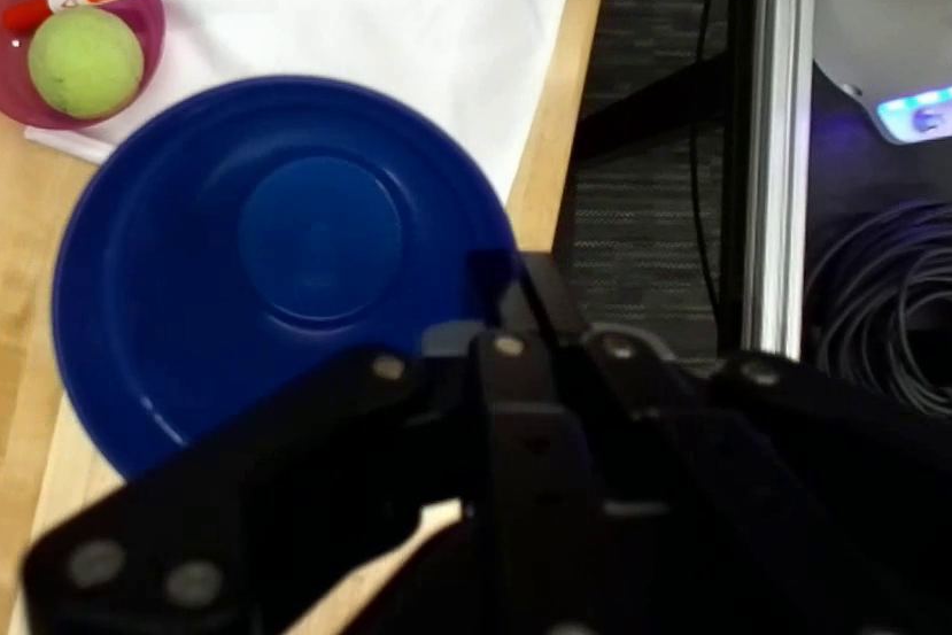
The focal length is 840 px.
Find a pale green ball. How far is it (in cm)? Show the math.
Location: (83, 45)
Opposite edges: (60, 11), (111, 112)
Apparent size = √((111 - 60)² + (112 - 11)²) = 113 px
Actual size ≈ 6.2 cm
Distance = focal length · actual size / apparent size = 840 · 6.2 / 113 = 46.1 cm
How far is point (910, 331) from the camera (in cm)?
56.2
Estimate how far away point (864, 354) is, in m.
0.531
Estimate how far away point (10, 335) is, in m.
0.533
